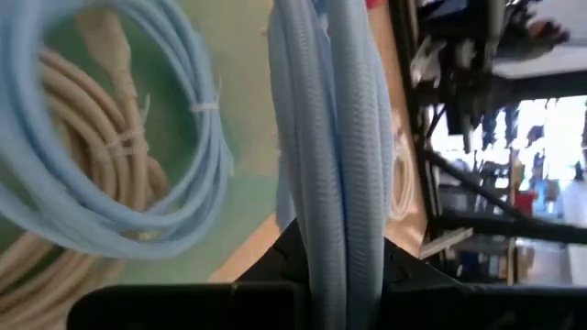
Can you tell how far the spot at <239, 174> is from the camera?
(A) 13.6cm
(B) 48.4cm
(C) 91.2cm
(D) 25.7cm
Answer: (D)
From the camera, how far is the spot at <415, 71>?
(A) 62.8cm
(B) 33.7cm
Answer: (A)
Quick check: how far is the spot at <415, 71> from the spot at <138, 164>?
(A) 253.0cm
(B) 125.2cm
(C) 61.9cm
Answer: (C)
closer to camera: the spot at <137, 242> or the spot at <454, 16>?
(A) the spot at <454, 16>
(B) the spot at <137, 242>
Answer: (B)
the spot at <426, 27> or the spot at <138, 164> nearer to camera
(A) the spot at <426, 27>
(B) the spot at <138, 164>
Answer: (B)
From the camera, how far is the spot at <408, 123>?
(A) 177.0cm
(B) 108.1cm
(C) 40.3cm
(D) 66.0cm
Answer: (D)
